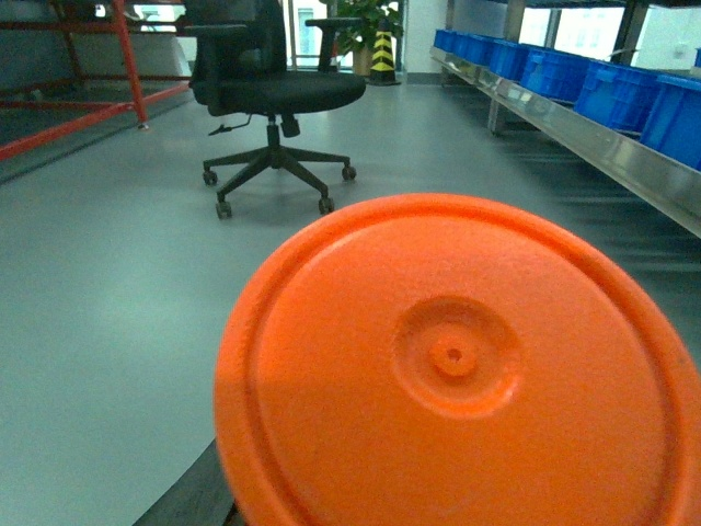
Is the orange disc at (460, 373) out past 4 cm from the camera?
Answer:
yep
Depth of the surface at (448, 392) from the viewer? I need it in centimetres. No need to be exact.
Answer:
approximately 7 cm
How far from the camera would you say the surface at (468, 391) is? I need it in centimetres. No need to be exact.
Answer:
approximately 7 cm
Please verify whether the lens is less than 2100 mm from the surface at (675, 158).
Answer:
yep
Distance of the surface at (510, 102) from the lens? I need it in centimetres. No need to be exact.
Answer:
approximately 192 cm
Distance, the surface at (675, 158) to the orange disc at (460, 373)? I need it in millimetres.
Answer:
approximately 1169 mm
